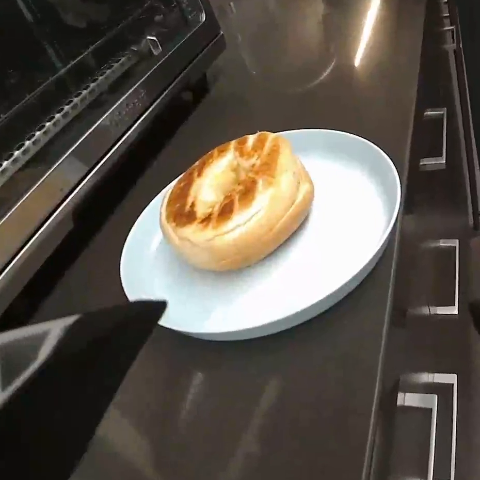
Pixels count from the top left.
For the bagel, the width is 95 mm.
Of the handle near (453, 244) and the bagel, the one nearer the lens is the bagel.
